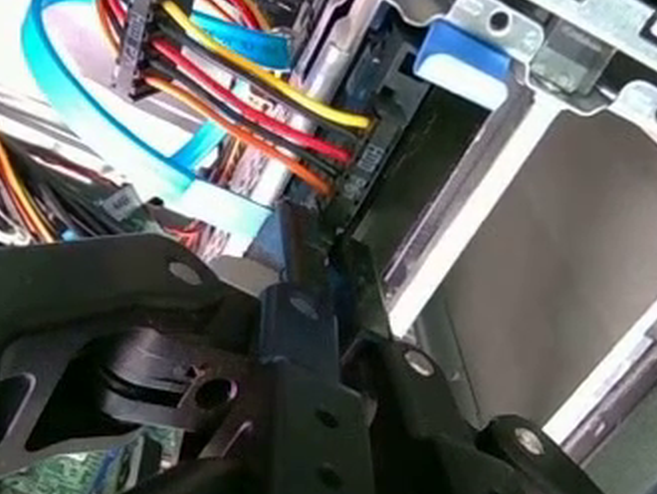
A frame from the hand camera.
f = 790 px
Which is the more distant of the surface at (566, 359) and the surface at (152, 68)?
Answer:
The surface at (566, 359) is the more distant one.
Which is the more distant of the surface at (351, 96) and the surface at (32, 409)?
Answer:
The surface at (351, 96) is the more distant one.
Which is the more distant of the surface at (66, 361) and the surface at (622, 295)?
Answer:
The surface at (622, 295) is the more distant one.
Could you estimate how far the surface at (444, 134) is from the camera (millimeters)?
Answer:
It's 159 mm away.
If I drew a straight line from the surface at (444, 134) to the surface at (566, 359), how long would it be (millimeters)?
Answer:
About 91 mm.
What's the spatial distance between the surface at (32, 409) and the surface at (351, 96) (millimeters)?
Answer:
I get 91 mm.
